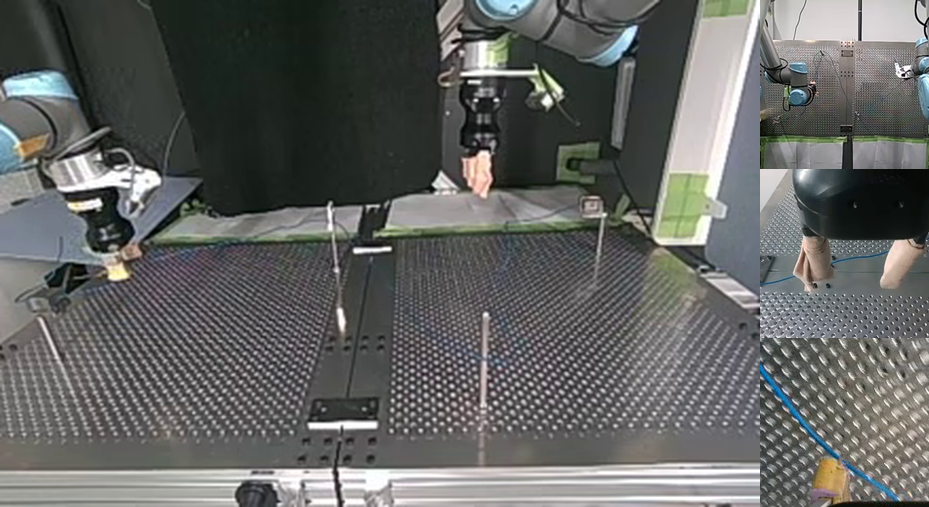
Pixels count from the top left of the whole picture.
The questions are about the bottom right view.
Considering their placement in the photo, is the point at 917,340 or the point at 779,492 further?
the point at 779,492

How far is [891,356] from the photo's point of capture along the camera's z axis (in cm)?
28.3

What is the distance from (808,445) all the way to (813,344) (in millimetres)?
113

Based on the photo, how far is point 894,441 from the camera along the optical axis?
1.026 feet

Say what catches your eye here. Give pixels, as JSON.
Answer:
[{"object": "cable", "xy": [785, 399]}]

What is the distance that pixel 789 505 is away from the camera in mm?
389

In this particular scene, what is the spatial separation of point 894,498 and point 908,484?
0.03 meters

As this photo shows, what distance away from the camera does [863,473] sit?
0.34 metres

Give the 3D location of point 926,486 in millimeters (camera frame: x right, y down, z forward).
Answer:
(91, 71, 319)

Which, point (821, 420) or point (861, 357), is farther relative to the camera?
point (821, 420)

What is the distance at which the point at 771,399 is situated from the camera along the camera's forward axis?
34.3 centimetres

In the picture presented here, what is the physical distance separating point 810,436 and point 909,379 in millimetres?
131

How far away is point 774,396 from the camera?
0.34 metres

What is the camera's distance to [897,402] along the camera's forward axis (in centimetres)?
29.7

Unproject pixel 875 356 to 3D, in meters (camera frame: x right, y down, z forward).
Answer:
(0.030, -0.065, 0.289)

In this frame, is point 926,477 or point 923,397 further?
point 926,477

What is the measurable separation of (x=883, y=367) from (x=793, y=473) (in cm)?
17.2

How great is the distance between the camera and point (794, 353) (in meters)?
0.32
